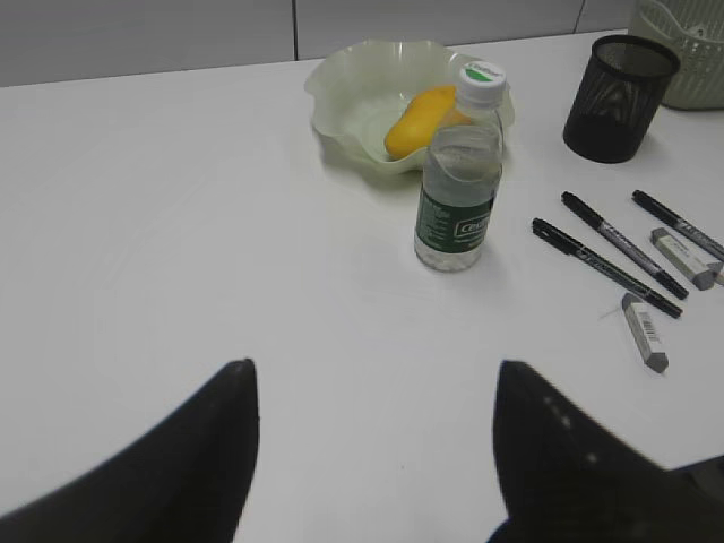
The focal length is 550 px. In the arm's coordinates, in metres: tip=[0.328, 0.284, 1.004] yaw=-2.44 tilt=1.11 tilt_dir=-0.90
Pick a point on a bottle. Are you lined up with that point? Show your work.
Bottle: pixel (458, 192)
Spot straight below the gripper: below the image
Error right in the image: about 0.075 m
Error up in the image: about 0.250 m
Image right, in the arm's axes = (cos(yaw), sin(yaw)) = (cos(-2.44), sin(-2.44)) = (-0.764, -0.645)
Image up, in the arm's axes = (-sin(yaw), cos(yaw)) = (0.645, -0.764)
Move = error right * image right + error up * image up = 0.075 * (-0.764, -0.645) + 0.250 * (0.645, -0.764) = (0.104, -0.239) m
Goal = tip + move = (0.328, 0.284) + (0.104, -0.239) = (0.432, 0.045) m
Distance to move = sqrt(0.104^2 + (-0.239)^2) = 0.261 m
Lined up (within 0.02 m)? 0.261 >= 0.02, so no
